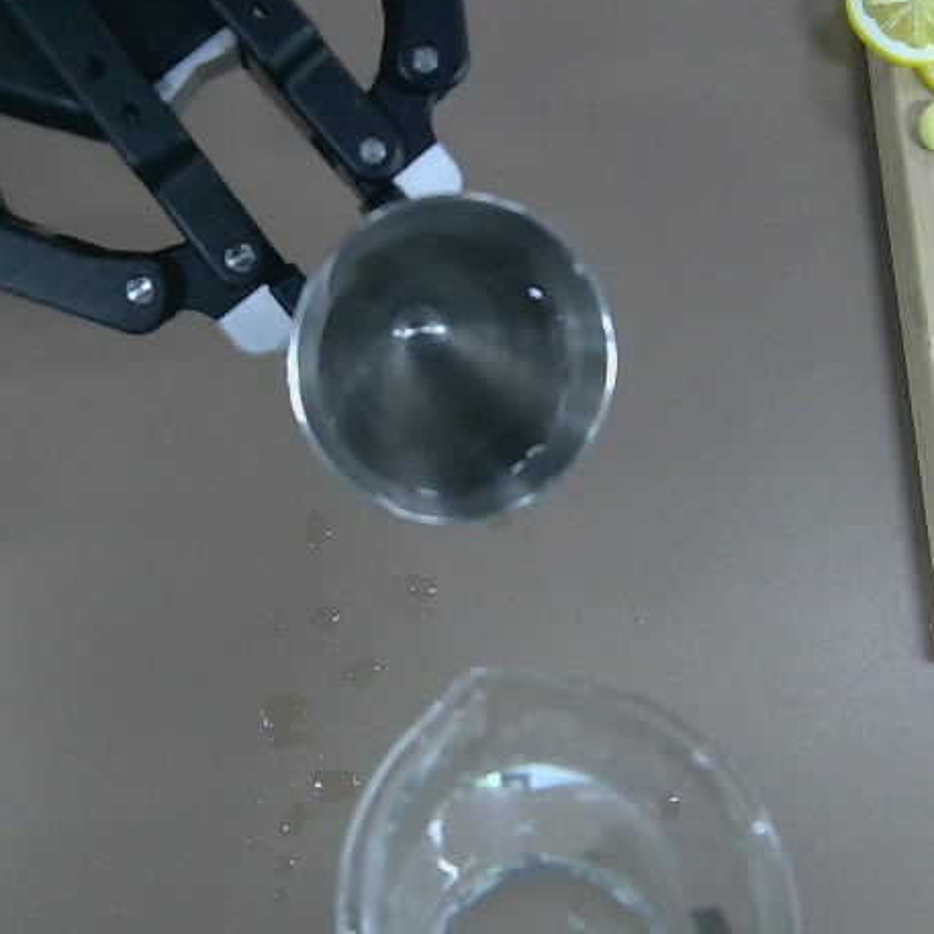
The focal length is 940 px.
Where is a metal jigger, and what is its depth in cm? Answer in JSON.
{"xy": [450, 356], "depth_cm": 16.2}
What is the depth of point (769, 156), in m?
0.424
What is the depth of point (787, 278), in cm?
42.3
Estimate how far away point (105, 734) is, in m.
0.368
